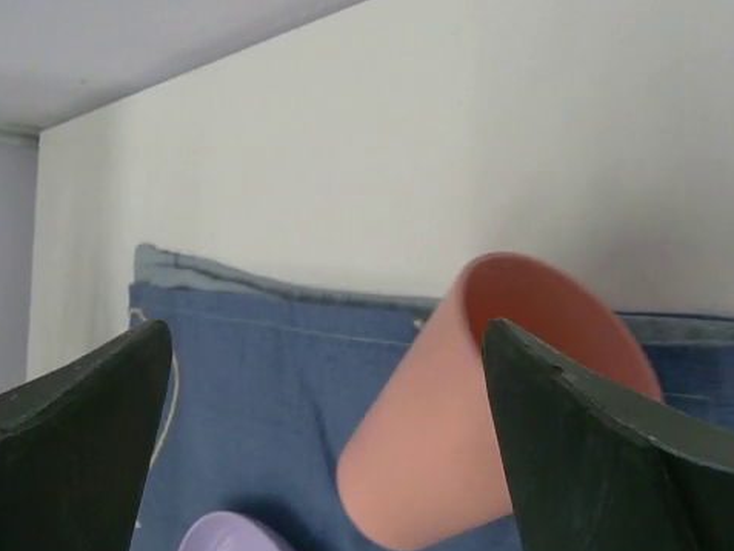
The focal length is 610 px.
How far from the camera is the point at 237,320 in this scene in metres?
0.438

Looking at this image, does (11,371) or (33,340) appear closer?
(33,340)

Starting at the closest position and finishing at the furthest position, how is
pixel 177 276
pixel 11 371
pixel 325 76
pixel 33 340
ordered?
pixel 325 76, pixel 177 276, pixel 33 340, pixel 11 371

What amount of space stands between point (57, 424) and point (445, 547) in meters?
0.261

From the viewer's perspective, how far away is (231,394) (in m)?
0.445

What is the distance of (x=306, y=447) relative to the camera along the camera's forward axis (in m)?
0.383

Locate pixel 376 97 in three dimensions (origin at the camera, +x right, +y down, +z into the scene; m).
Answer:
(0.005, -0.106, 0.356)

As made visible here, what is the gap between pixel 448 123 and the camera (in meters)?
0.317

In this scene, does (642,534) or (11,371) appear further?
(11,371)

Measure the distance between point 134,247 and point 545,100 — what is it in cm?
45.0

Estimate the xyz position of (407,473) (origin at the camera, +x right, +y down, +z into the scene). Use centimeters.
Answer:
(1.5, 7.3, 22.8)

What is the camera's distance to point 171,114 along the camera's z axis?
1.790 feet

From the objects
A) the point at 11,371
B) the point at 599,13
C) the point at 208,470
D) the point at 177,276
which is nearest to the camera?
the point at 599,13

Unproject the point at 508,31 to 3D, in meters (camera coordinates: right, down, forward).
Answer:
(0.069, -0.119, 0.292)

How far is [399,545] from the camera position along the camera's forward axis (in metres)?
0.266

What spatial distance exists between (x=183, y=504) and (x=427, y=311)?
310 mm

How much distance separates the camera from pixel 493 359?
0.478 ft

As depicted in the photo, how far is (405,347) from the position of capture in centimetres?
32.6

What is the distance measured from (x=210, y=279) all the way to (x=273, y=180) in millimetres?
101

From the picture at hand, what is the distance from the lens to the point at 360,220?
362mm

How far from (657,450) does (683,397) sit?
0.574 ft

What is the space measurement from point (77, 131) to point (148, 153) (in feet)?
0.734

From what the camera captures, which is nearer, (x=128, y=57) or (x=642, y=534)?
(x=642, y=534)
